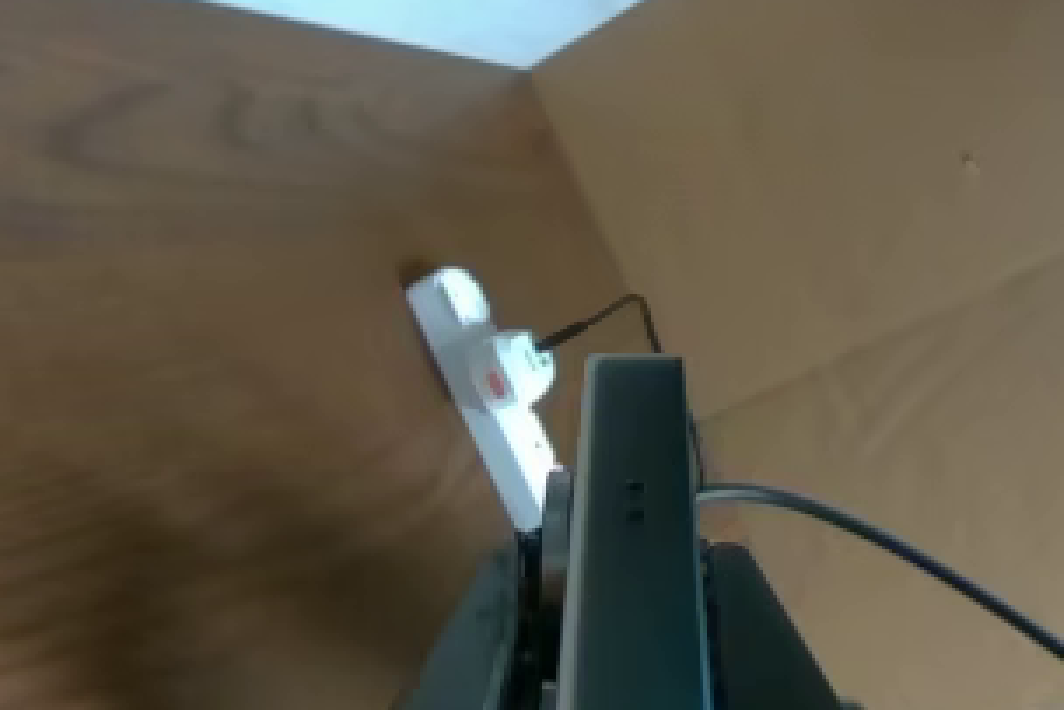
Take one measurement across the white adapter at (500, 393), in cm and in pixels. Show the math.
True span ≈ 6.8 cm
Edge pixels: (463, 411), (554, 368)
Span in the image = √((554 − 463)² + (411 − 368)²) = 101 px
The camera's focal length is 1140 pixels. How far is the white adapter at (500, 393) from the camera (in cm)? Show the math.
Depth = focal length × true span / span in the image = 1140 × 6.8 / 101 = 76.8 cm
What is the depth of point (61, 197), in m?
0.533
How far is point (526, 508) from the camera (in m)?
0.758
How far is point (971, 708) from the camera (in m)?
1.074
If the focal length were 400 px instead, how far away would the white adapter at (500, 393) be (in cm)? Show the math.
Depth = focal length × true span / span in the image = 400 × 6.8 / 101 = 26.9 cm
